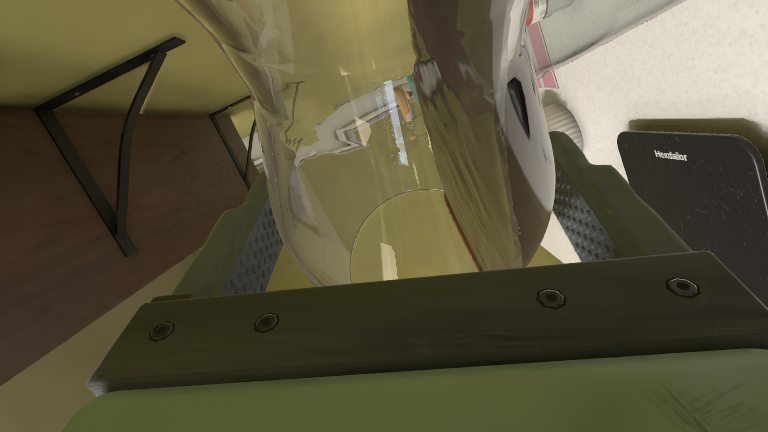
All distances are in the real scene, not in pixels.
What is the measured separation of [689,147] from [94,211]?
0.62 metres

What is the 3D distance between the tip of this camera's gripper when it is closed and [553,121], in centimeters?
46.3

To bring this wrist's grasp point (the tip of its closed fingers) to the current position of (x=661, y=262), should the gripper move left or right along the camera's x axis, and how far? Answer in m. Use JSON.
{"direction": "right", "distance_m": 0.039}

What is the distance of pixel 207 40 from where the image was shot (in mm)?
507

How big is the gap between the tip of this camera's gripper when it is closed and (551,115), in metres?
0.47

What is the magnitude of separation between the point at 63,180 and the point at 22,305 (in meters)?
0.16

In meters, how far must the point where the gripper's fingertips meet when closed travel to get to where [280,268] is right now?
3.14

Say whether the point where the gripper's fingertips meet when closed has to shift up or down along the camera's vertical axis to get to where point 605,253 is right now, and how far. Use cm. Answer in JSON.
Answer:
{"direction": "down", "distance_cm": 2.7}

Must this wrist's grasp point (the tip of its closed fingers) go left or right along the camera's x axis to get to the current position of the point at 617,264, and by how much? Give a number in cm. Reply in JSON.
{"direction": "right", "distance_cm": 3.2}

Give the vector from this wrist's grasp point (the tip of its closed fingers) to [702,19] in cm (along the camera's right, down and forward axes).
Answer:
(21.8, -12.4, 13.0)

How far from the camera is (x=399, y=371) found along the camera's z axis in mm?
64

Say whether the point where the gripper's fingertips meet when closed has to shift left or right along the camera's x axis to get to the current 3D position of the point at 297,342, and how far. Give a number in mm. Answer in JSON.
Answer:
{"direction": "left", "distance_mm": 25}

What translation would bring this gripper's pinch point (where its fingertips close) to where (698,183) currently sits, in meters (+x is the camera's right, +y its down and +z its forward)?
(0.253, -0.010, 0.179)

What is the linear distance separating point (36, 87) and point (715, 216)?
0.66m

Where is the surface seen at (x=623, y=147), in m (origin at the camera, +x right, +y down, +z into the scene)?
(0.253, -0.072, 0.430)

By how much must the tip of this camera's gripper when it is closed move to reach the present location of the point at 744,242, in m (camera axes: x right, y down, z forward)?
(0.272, 0.038, 0.156)

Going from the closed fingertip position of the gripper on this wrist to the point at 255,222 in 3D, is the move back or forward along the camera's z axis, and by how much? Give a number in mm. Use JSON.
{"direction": "back", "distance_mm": 32}

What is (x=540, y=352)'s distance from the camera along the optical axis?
61 millimetres

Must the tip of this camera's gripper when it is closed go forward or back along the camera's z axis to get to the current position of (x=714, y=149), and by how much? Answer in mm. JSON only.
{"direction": "forward", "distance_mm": 146}

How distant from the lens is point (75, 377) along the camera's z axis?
1.65m
